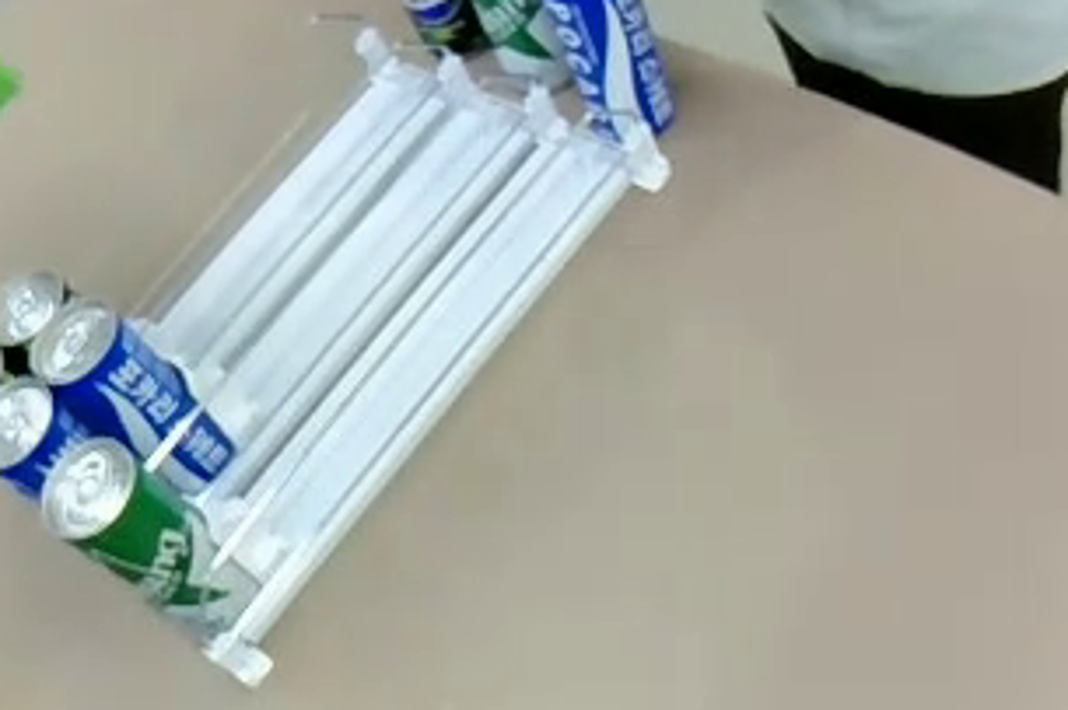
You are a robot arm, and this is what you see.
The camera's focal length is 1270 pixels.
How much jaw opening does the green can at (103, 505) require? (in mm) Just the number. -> 47
